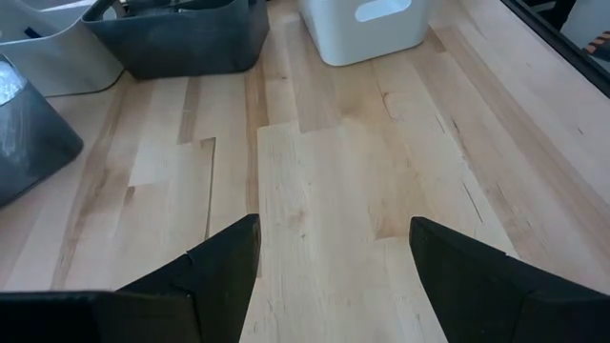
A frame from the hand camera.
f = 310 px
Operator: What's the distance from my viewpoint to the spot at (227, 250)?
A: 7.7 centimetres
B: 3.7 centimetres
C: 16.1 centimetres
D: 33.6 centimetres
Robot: A
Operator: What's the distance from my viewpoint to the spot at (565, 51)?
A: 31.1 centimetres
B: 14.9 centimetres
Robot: A
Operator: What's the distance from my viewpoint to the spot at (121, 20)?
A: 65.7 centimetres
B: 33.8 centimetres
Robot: B
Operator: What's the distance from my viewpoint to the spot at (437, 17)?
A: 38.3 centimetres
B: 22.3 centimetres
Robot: A
